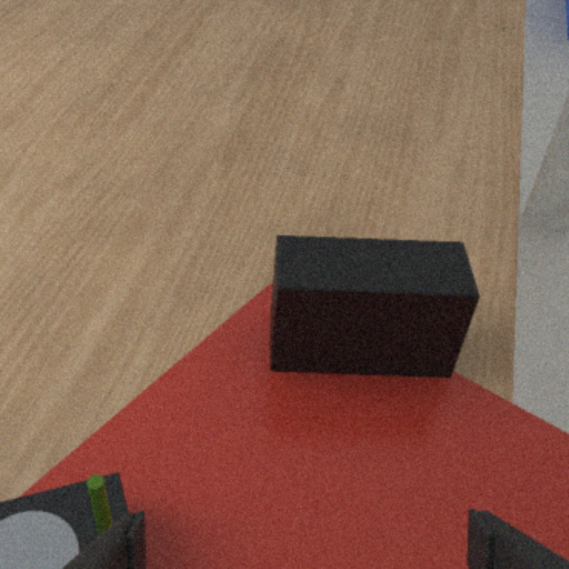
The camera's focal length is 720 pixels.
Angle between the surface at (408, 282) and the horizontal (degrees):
0
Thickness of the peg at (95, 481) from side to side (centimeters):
0.5
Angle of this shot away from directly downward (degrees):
48
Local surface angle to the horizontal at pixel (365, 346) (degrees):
90
